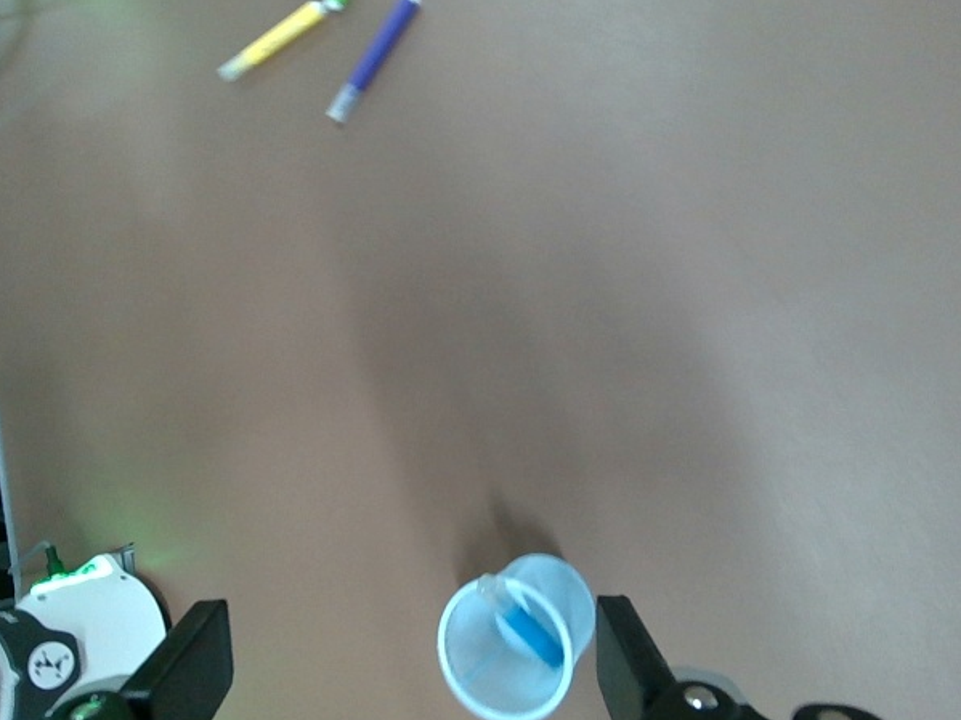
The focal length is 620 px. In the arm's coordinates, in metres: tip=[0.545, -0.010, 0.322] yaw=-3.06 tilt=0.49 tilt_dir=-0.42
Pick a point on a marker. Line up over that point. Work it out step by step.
Marker: pixel (528, 629)
Going straight down, the gripper lands at: (625, 505)
Error right in the picture ≈ -0.064 m
Error up in the picture ≈ -0.085 m
Picture right, in the arm's axes = (cos(yaw), sin(yaw)) = (cos(-3.06), sin(-3.06)) = (-0.997, -0.082)
Picture up, in the arm's axes = (-sin(yaw), cos(yaw)) = (0.082, -0.997)
Move = error right · picture right + error up · picture up = -0.064 · (-0.997, -0.082) + (-0.085) · (0.082, -0.997) = (0.057, 0.090) m
Target = tip + move = (0.545, -0.010) + (0.057, 0.090) = (0.602, 0.080) m
Length of the move = √(0.057² + 0.090²) = 0.107 m
Lined up already (within 0.02 m)? 0.107 ≥ 0.02, so no
